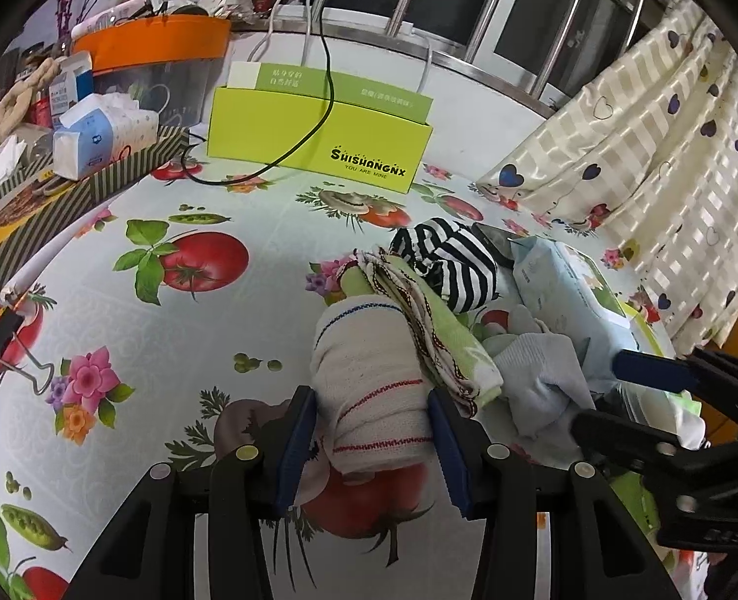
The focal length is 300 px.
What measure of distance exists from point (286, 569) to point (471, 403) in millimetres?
111

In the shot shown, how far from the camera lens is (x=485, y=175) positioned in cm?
51.7

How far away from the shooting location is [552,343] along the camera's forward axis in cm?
14.9

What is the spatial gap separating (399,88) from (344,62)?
219 millimetres

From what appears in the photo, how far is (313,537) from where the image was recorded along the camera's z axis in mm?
94

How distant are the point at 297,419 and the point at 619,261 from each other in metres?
0.620

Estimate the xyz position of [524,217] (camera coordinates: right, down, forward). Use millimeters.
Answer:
(296, -161, 512)

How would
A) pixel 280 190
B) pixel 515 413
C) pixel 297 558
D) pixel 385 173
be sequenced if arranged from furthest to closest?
pixel 385 173
pixel 280 190
pixel 515 413
pixel 297 558

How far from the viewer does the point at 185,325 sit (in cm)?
14.9

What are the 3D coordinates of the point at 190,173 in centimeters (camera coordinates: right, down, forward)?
(-20.0, -14.6, 27.6)

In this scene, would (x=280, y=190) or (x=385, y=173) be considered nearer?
(x=280, y=190)

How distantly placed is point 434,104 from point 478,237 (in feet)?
0.954

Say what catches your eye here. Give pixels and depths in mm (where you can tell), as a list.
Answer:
- pale grey-blue sock [538,381]: 135 mm
- folded green towel [434,322]: 160 mm
- binder clip [7,346]

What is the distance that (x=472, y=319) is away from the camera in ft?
0.742

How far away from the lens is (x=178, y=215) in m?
0.216

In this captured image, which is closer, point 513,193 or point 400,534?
point 400,534

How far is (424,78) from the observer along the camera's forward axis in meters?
0.413

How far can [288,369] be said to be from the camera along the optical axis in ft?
0.495
